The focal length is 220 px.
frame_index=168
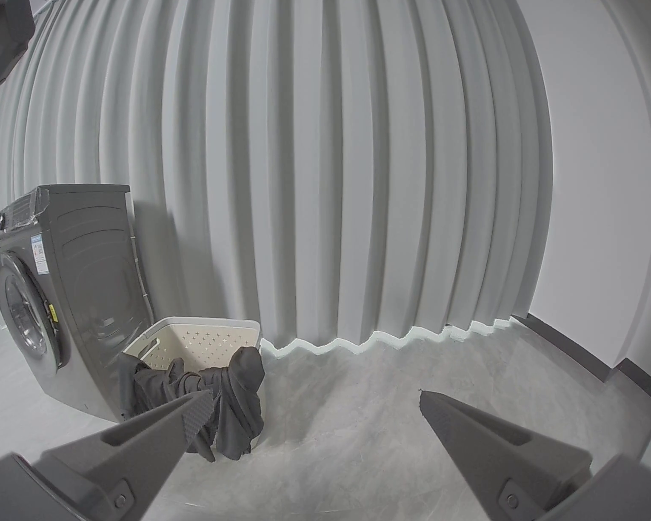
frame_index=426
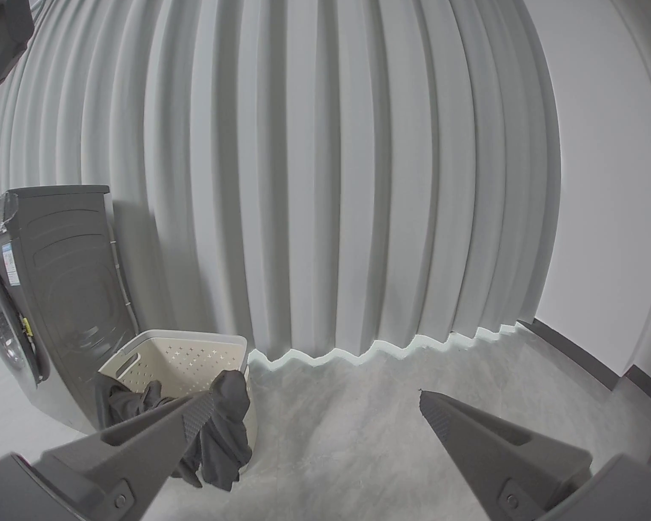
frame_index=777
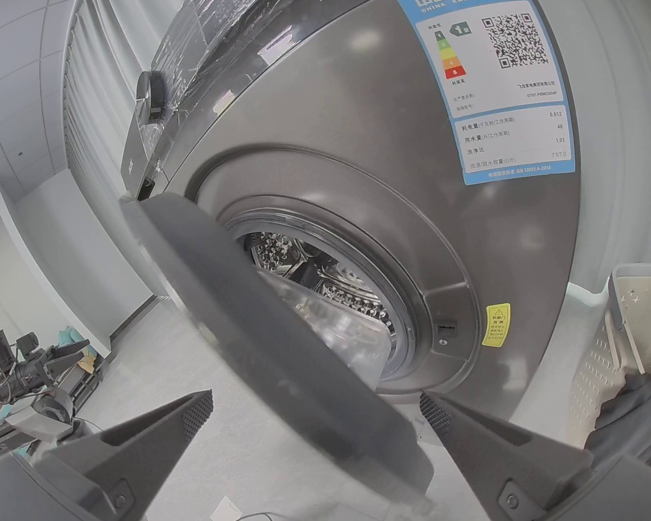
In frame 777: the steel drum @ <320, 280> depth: 670 mm
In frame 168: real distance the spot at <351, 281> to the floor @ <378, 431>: 640 mm
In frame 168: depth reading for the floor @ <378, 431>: 607 mm
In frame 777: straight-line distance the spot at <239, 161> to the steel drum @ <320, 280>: 507 mm
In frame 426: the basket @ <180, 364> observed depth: 588 mm
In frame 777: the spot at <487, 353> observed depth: 179 mm
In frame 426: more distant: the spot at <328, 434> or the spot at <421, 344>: the spot at <421, 344>
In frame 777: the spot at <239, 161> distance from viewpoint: 191 mm
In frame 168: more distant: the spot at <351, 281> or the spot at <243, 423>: the spot at <351, 281>
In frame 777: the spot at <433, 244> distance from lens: 154 mm
